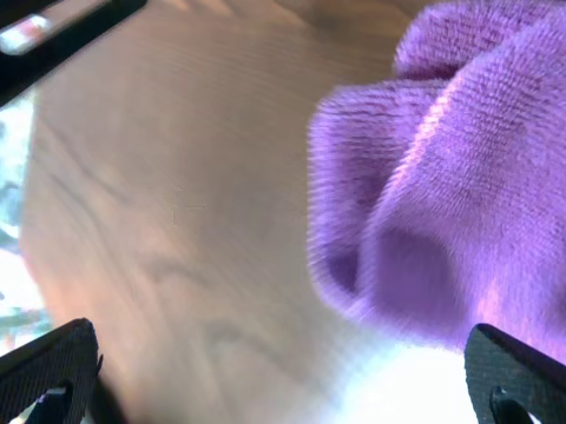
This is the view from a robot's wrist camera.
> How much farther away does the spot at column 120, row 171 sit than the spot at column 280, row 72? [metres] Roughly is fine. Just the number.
0.15
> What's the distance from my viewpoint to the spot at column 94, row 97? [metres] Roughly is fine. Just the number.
0.44
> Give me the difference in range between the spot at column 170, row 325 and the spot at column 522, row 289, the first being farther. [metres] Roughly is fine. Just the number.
0.18
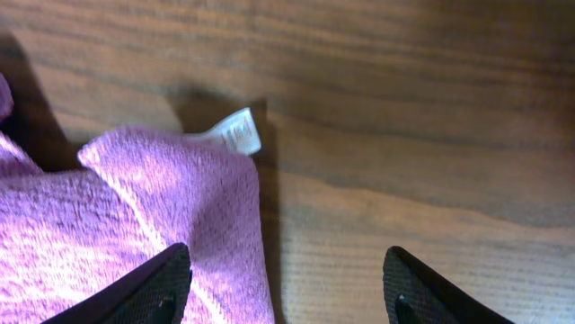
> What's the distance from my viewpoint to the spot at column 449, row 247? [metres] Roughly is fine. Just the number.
0.14
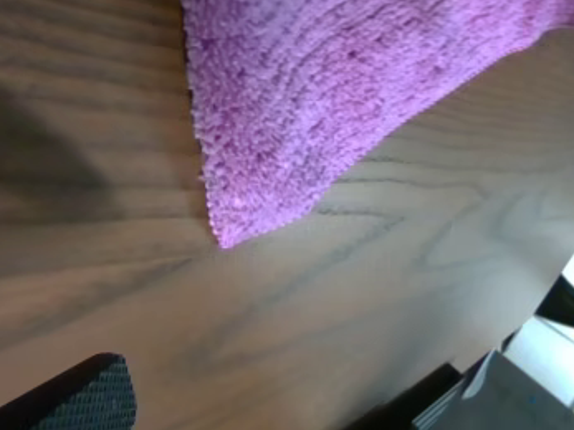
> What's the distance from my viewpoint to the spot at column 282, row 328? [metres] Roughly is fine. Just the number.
0.22
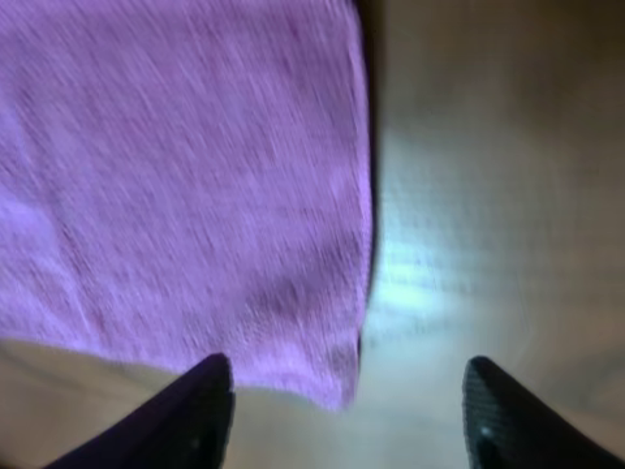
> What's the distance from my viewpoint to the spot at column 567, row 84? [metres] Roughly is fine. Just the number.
0.11
